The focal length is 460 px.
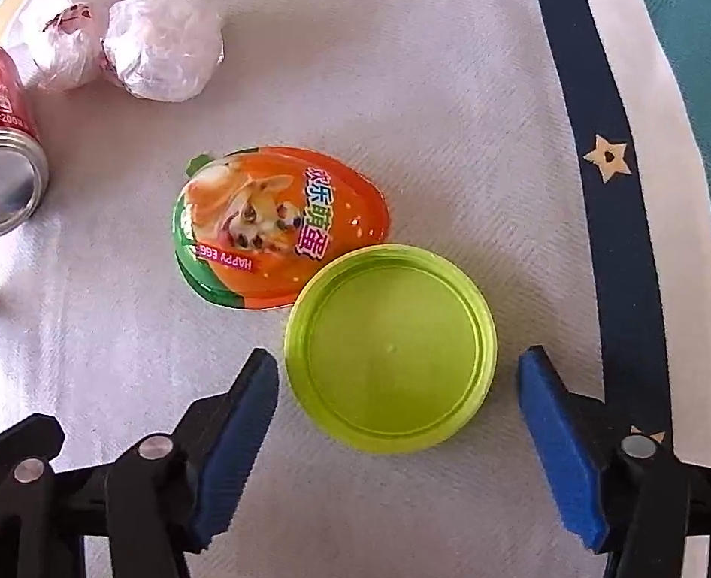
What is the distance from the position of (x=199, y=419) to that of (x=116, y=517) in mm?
31

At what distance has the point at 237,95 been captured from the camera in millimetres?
154

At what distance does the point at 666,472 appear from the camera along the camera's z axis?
6.3cm

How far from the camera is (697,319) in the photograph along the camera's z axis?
11.0cm

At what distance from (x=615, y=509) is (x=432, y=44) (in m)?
0.148

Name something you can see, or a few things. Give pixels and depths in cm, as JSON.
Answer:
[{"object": "lime green lid", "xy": [389, 347], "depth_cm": 12.6}, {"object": "orange-green egg-shaped toy package", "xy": [275, 225], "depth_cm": 12.0}]

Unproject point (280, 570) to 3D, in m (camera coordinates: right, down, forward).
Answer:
(-0.025, 0.087, 0.122)

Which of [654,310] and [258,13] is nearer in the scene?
[654,310]

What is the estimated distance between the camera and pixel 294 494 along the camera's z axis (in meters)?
0.126

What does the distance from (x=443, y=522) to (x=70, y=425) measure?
0.440 feet

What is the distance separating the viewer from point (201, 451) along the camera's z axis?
7.8cm

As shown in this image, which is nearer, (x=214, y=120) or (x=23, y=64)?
(x=214, y=120)

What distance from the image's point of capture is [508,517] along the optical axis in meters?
0.113

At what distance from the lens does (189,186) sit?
4.98 inches

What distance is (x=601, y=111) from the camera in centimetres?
12.7

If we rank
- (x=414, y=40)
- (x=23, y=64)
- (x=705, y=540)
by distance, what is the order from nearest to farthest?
(x=705, y=540)
(x=414, y=40)
(x=23, y=64)

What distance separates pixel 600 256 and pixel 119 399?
161mm

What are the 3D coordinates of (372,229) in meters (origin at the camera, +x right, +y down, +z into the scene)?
(0.005, -0.017, 0.129)
